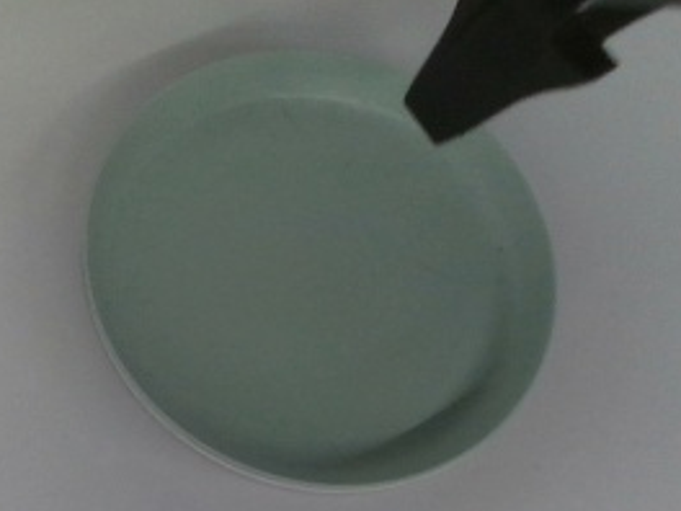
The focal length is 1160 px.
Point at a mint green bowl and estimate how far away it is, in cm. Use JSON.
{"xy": [318, 251], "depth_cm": 48.1}
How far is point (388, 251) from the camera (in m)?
0.486
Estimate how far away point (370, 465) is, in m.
0.451
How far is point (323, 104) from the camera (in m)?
0.504
